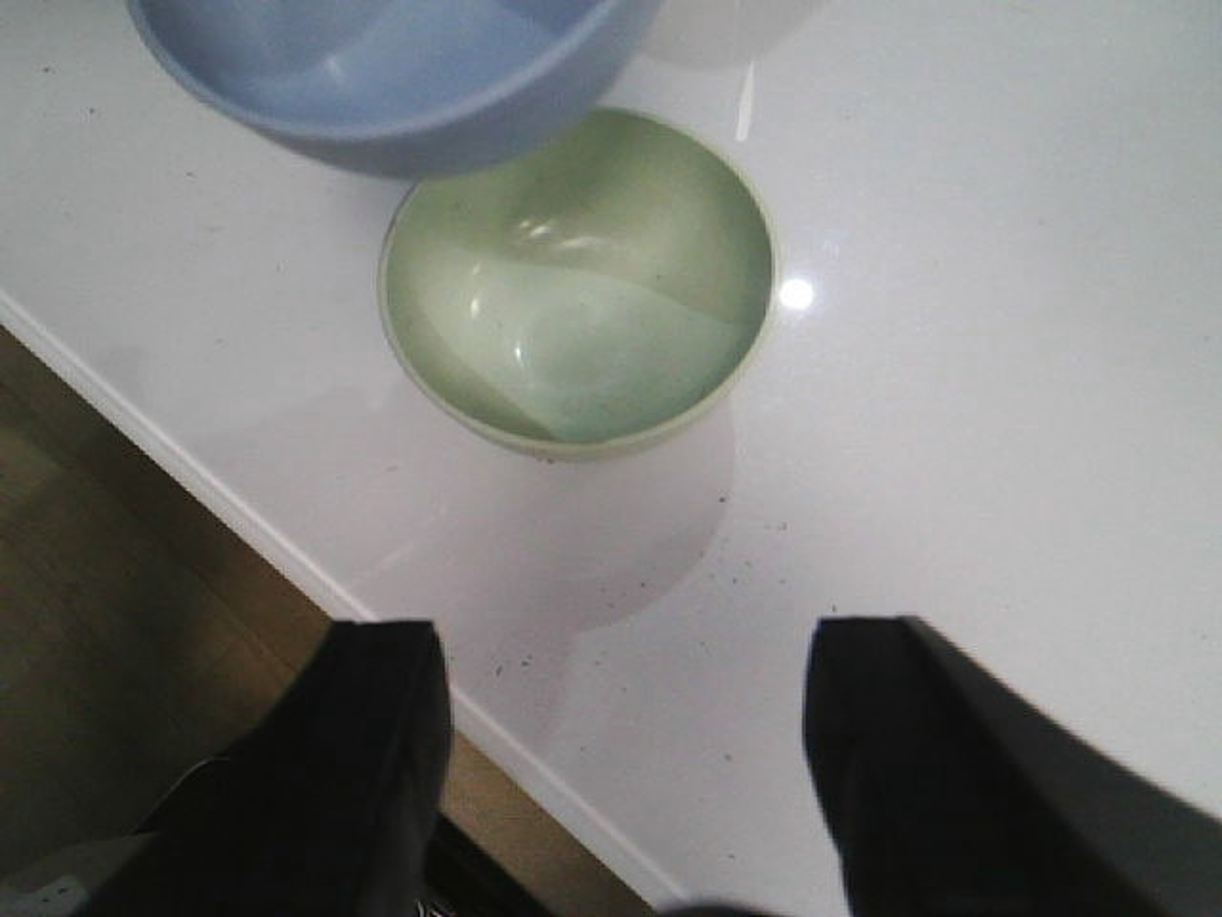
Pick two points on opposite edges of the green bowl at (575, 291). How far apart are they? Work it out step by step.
Real size: about 12.7 cm
Opposite edges: (405, 366), (762, 219)
Apparent size = sqrt((762 - 405)^2 + (366 - 219)^2) = 386 px
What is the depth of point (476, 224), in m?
0.34
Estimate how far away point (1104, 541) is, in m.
0.33
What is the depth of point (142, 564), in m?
1.10
